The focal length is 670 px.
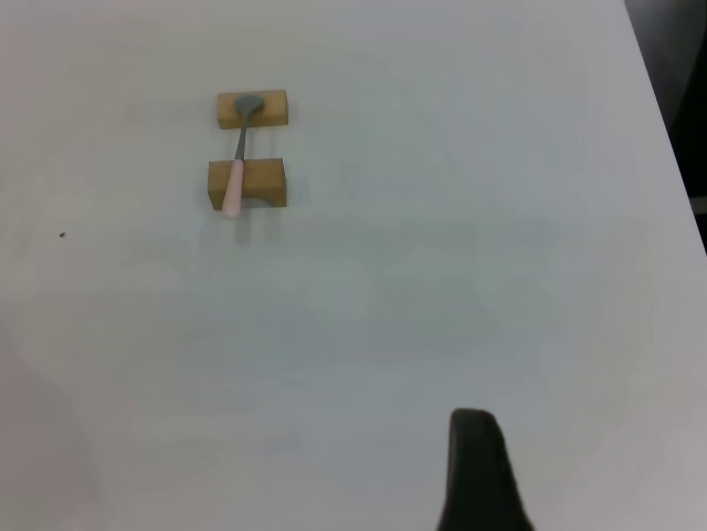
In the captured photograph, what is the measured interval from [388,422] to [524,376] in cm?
10.4

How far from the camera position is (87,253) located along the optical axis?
1.781 ft

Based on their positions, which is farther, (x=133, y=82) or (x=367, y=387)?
(x=133, y=82)

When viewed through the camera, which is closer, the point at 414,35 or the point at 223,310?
the point at 223,310

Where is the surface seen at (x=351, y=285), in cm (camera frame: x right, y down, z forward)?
(0.3, 1.2, 52.5)

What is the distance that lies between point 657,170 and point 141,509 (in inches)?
19.05

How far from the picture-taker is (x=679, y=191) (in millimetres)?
566

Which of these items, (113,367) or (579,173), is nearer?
(113,367)

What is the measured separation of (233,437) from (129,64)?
15.00 inches

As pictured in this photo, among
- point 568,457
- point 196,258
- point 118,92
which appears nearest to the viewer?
point 568,457

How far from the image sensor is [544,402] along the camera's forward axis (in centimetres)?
47.7

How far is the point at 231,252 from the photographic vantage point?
542mm

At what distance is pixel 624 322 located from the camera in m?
0.506

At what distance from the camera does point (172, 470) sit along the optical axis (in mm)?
456

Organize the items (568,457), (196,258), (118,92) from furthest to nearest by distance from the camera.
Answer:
(118,92), (196,258), (568,457)

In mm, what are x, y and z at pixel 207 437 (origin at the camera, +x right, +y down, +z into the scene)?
(-97, 115, 467)

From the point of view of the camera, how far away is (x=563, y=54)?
2.117 feet

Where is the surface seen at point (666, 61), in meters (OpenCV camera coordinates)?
(0.514, -0.338, 1.093)

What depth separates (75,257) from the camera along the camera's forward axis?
542mm

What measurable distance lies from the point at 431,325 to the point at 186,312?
0.187 meters

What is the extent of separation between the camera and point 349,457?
0.459 meters

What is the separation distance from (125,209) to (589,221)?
15.07 inches

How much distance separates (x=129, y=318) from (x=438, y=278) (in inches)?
9.41
